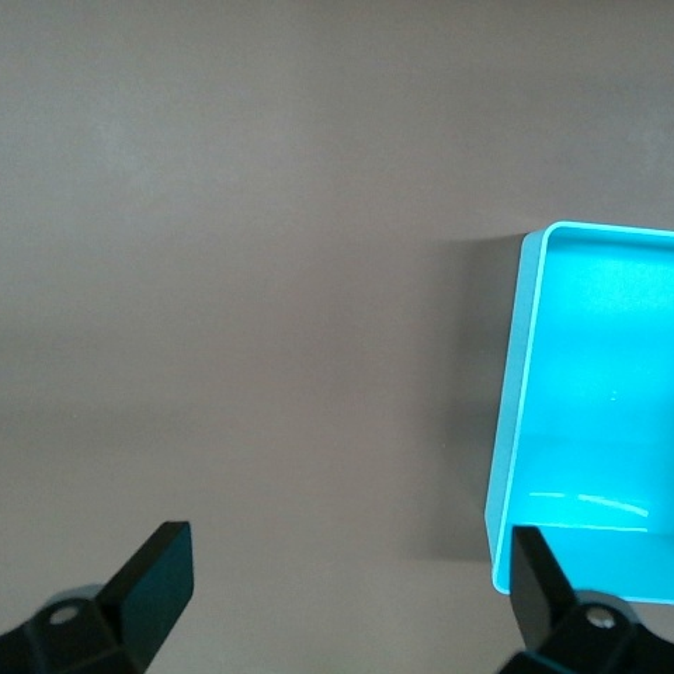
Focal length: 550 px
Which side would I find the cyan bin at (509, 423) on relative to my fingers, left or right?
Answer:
Right.
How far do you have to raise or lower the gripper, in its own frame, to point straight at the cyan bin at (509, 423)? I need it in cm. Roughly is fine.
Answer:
Down: 5 cm.
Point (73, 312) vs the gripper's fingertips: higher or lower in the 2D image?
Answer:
Higher.
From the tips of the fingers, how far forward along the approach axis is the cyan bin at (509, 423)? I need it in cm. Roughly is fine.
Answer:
~30 cm.
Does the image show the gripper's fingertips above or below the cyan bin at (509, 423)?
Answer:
Below.
